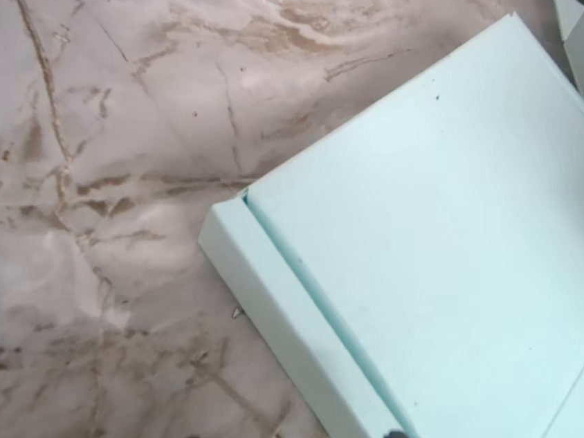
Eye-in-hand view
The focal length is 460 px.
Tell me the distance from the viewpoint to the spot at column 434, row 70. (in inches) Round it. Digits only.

6

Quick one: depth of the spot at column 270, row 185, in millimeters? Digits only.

124

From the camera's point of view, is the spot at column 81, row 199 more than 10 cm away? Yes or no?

yes

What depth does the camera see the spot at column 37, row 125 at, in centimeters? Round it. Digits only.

15

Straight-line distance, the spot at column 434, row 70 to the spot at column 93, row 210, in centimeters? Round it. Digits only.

12

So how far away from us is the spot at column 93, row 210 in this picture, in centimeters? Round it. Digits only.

15

